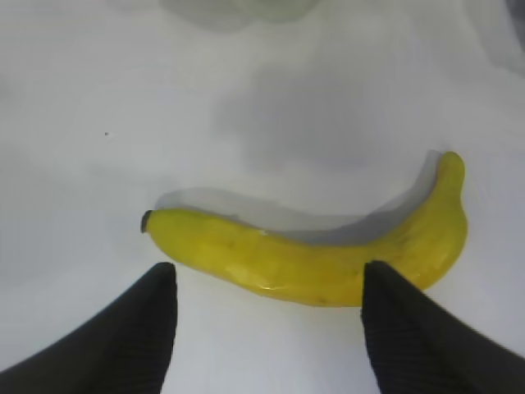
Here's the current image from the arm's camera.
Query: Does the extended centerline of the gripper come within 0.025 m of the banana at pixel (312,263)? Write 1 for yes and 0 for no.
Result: 0
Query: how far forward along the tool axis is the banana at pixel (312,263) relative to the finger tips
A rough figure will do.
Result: 0.09 m
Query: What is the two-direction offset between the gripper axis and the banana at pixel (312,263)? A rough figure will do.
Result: right 0.02 m, down 0.05 m
